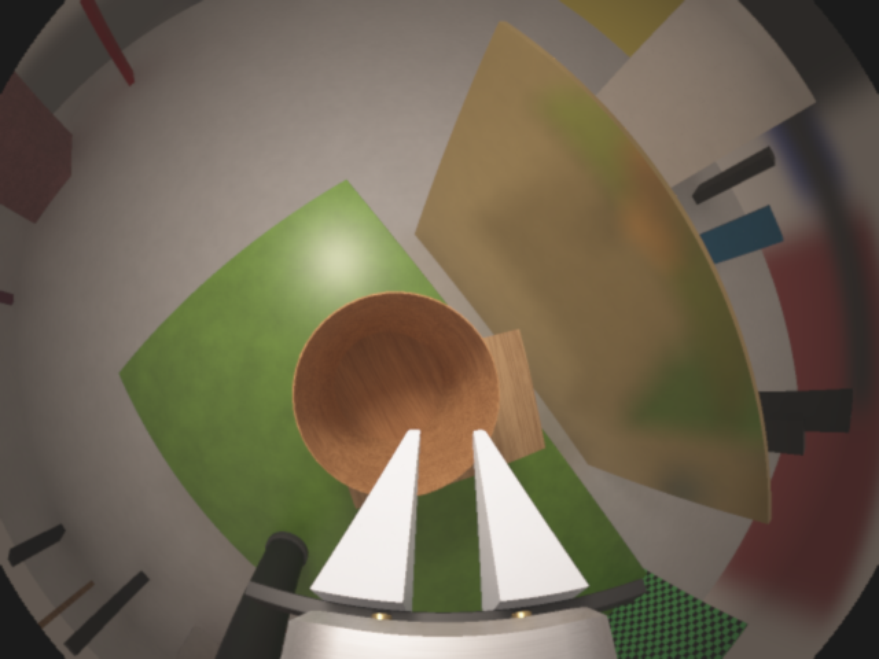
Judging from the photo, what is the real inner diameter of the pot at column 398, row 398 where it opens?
Around 0.25 m.
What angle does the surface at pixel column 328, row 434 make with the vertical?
Around 5 degrees.
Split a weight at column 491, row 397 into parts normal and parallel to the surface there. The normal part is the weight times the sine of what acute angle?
Around 1 degree.
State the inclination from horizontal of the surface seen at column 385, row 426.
Around 0 degrees.
